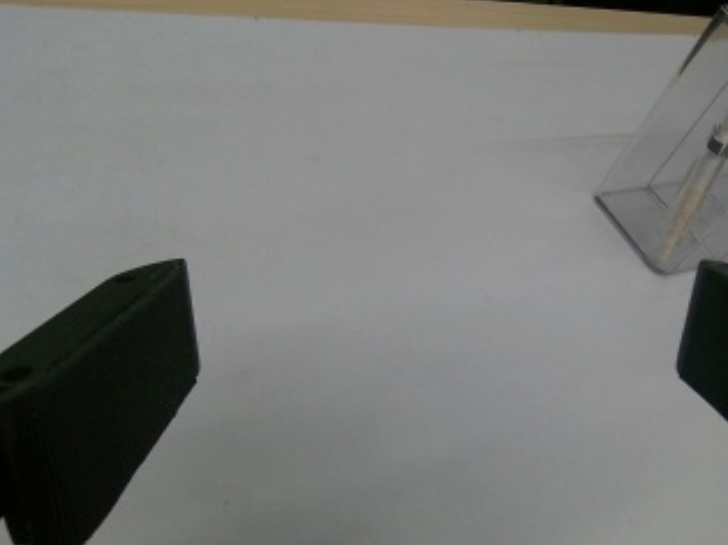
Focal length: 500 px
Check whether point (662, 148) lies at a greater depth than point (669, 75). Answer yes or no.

no

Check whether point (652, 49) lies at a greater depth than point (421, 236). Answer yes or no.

yes

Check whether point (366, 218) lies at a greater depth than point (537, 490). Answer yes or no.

yes

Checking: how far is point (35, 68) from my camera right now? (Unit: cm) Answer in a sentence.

Point (35, 68) appears at a camera distance of 24.5 centimeters.

